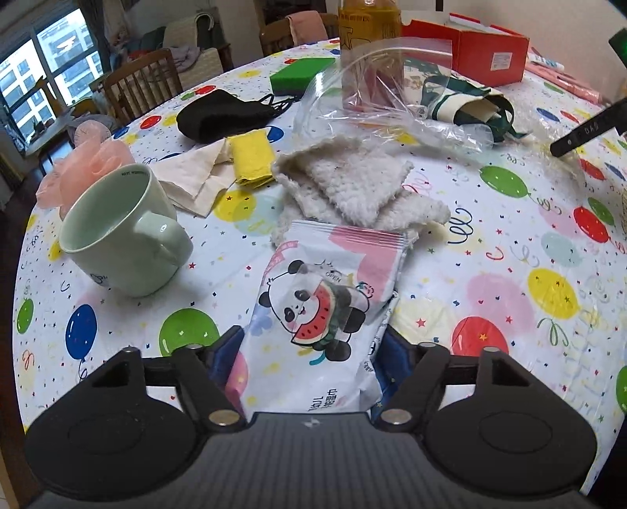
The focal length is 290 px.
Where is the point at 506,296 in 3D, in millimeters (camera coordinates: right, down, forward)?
(132, 24, 165)

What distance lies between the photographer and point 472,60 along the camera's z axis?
30.1 centimetres

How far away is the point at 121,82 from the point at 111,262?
1762 millimetres

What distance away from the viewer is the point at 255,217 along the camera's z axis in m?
0.237

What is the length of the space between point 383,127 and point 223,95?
0.233 metres

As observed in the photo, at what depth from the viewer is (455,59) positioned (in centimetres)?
29.4

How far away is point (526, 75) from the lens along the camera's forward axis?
0.441 meters

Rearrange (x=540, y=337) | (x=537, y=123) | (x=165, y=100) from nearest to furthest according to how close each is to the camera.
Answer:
(x=540, y=337) < (x=537, y=123) < (x=165, y=100)

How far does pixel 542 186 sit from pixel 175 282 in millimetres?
349

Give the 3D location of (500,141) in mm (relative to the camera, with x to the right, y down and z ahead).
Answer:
(216, -136, 263)

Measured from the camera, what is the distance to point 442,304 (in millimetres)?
170

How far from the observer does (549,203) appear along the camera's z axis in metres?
0.206

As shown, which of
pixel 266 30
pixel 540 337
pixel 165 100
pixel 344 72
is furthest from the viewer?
pixel 165 100

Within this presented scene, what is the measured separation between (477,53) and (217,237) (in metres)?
0.425

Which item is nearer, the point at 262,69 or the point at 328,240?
the point at 328,240

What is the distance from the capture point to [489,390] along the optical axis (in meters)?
0.062

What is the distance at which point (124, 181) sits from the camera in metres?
0.194

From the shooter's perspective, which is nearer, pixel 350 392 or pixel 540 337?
pixel 350 392

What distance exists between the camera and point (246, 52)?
176.3cm

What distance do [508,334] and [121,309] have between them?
0.281 meters

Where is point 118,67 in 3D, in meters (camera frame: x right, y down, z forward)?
(-2.474, -2.507, 2.563)

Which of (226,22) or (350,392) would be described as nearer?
(350,392)

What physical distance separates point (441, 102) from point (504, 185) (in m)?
0.113
